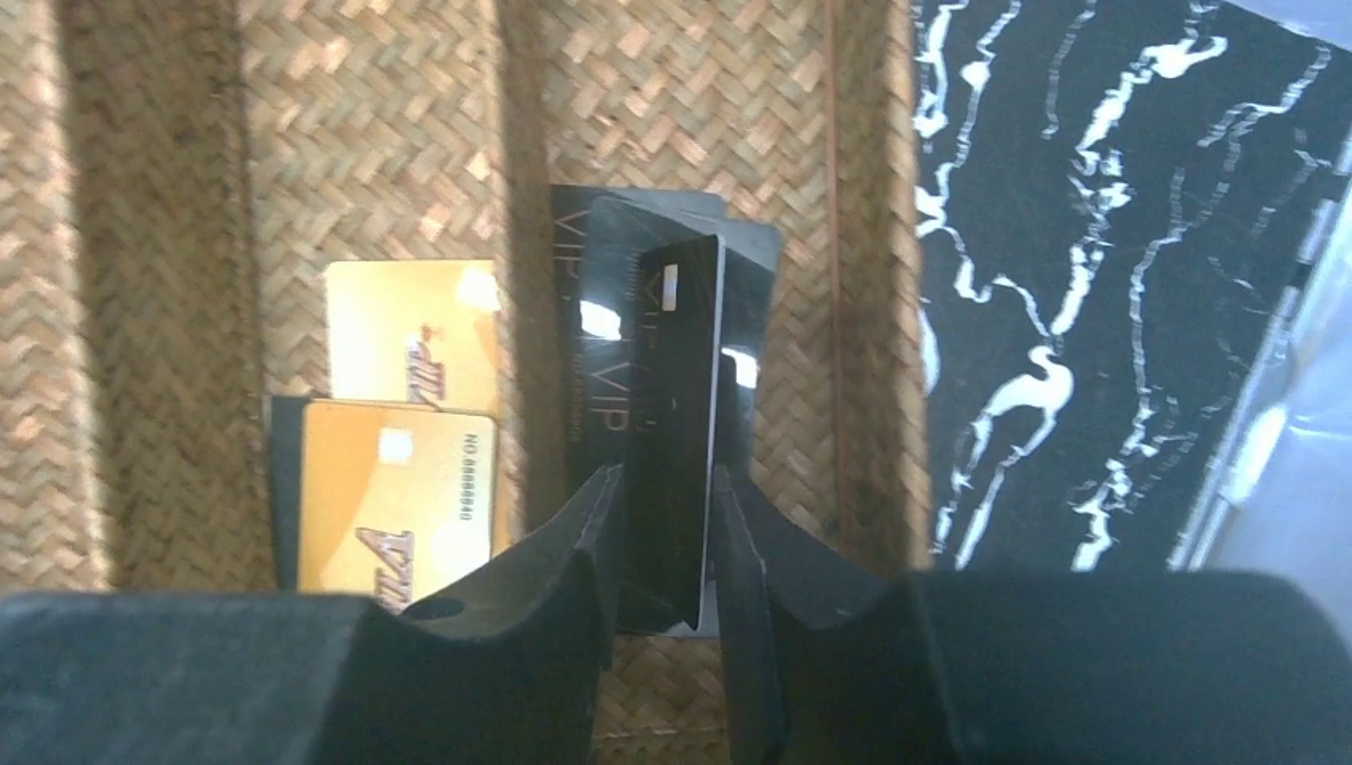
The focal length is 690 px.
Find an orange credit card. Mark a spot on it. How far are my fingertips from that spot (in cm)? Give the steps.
Where the fingertips would meet: pixel (668, 478), depth: about 14.9 cm
Orange credit card: pixel (396, 461), depth: about 19.3 cm
Ahead = object depth - fingertip depth = 19.3 - 14.9 = 4.4 cm
Right of the fingertips: about -7.7 cm
Down from the fingertips: about 0.1 cm
Total distance = sqrt(ahead^2 + right^2 + down^2) = sqrt(4.4^2 + (-7.7)^2 + 0.1^2) = 8.9 cm
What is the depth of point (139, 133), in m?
0.151
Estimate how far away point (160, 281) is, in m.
0.155
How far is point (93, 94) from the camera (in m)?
0.139
